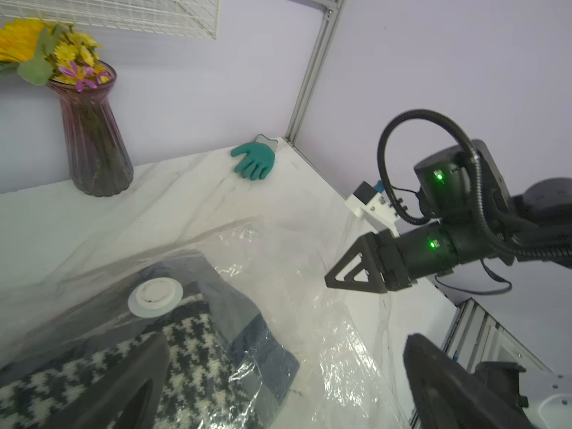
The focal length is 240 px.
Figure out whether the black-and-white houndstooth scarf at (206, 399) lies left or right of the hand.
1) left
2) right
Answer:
1) left
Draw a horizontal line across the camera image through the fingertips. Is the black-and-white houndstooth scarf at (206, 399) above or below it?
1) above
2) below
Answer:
2) below
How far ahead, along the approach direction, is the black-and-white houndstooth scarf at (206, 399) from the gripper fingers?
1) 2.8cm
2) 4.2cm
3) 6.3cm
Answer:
3) 6.3cm
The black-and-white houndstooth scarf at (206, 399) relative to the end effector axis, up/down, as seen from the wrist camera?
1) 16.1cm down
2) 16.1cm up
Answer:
1) 16.1cm down
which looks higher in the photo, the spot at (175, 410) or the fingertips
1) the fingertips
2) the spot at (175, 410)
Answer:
1) the fingertips
